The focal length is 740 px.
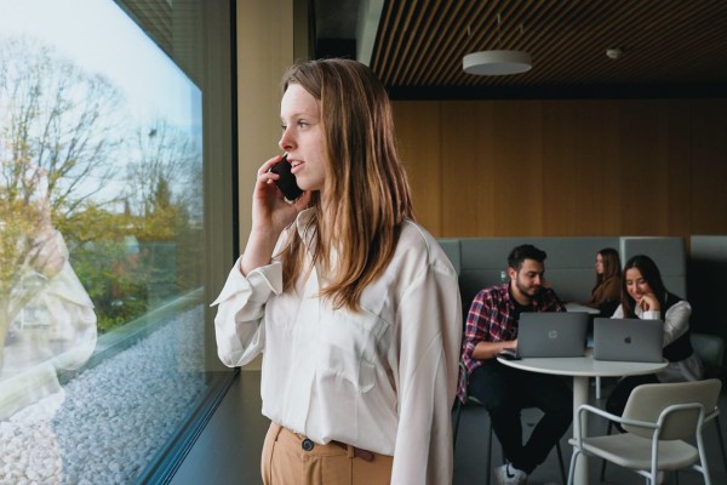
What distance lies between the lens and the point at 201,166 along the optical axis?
5.20 m

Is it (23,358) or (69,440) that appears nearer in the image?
(23,358)

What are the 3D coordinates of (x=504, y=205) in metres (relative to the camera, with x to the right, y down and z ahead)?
(2.13, -0.56, 11.22)

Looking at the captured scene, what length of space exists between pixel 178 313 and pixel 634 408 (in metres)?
2.56

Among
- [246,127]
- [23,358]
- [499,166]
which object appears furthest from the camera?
[499,166]

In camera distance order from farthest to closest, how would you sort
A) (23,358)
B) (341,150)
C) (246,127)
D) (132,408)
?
1. (246,127)
2. (132,408)
3. (23,358)
4. (341,150)

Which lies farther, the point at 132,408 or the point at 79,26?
the point at 132,408

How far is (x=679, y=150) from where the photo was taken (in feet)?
36.6

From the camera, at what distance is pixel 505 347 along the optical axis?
427 centimetres

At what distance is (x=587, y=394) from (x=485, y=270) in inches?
153

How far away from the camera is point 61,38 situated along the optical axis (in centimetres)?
231

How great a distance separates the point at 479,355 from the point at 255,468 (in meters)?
1.44

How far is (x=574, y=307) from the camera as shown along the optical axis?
23.5 feet

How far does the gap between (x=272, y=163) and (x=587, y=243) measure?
728 cm

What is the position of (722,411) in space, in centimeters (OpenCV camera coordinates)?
(288, 136, 596)

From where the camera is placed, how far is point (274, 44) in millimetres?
6316

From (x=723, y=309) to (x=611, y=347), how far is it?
5603 millimetres

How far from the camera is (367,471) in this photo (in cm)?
134

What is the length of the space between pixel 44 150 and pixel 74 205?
303mm

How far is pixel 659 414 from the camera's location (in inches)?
129

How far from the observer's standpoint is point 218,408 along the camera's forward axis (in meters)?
5.15

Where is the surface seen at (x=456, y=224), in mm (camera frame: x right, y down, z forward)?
(1406, -267, 11266)
